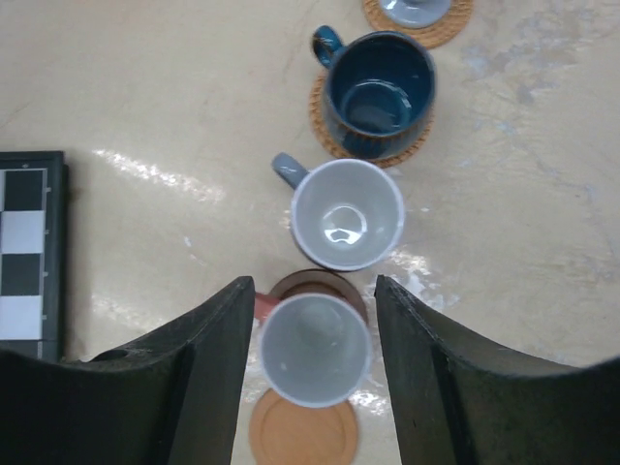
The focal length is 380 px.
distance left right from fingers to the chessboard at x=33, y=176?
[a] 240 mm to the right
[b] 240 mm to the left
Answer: [b]
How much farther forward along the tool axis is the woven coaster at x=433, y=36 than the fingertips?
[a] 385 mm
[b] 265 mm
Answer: [b]
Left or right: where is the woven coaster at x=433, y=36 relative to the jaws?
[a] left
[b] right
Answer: [b]
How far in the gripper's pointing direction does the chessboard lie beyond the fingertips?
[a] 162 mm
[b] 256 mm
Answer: [a]
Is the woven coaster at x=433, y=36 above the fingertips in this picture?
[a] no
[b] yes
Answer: [b]
